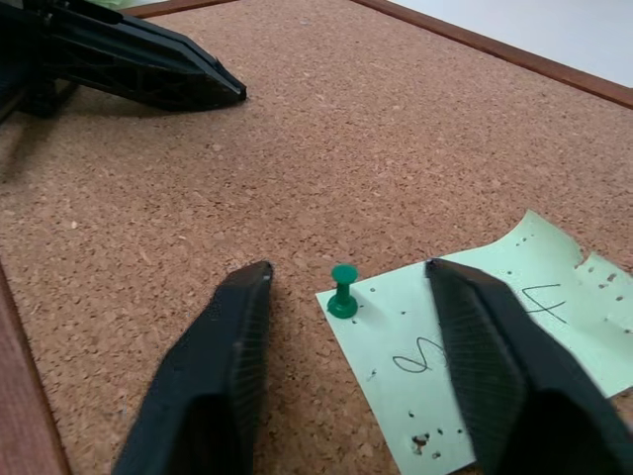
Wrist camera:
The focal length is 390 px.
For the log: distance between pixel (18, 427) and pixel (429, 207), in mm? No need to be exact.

About 124 millimetres

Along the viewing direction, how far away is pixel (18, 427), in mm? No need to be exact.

About 80 millimetres

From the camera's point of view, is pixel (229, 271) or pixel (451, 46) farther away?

Pixel (451, 46)

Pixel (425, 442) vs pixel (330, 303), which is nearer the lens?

Pixel (425, 442)

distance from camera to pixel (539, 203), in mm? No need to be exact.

About 135 millimetres

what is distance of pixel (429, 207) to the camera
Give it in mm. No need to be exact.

About 132 millimetres

